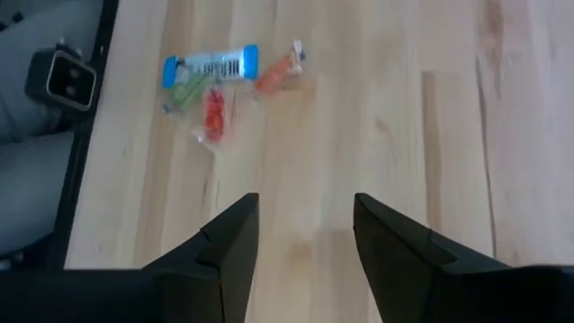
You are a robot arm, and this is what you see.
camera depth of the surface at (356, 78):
0.257 meters
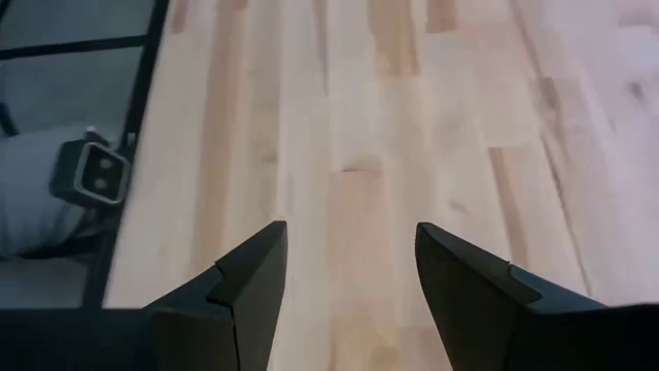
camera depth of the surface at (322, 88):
0.317 meters
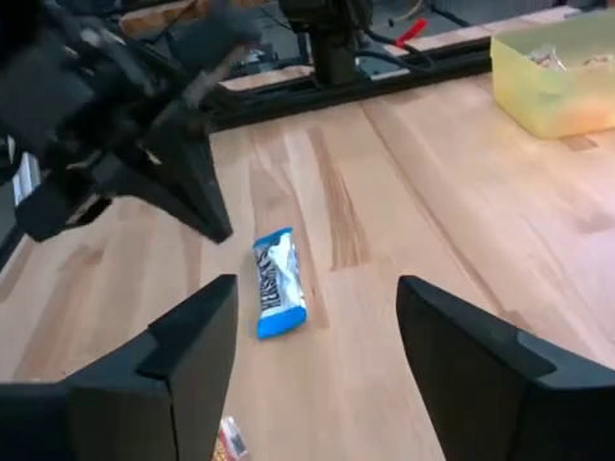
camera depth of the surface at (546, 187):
0.334 meters
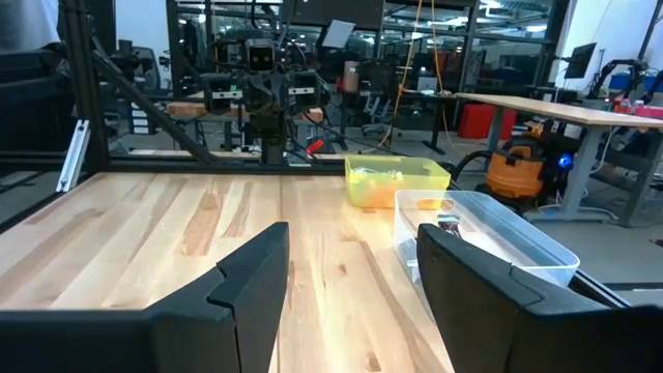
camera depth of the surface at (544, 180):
2.919 meters
